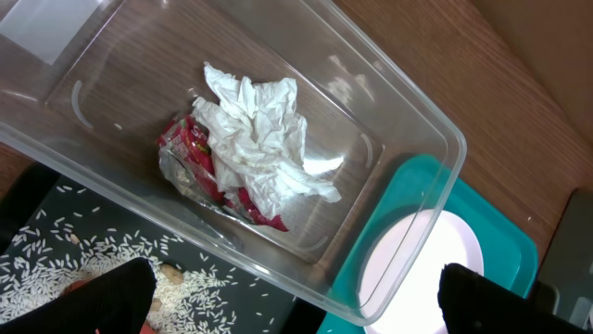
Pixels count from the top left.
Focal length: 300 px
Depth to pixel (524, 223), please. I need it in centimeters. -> 46.4 centimetres.
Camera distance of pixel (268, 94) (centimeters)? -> 27.0 centimetres.
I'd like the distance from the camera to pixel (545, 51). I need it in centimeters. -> 41.4 centimetres.
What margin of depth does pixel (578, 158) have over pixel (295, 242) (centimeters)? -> 18.3 centimetres.
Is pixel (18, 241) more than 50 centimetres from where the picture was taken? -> No.
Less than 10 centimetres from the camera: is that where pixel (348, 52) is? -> No.
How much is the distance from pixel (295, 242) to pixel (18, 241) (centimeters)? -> 23.6 centimetres.
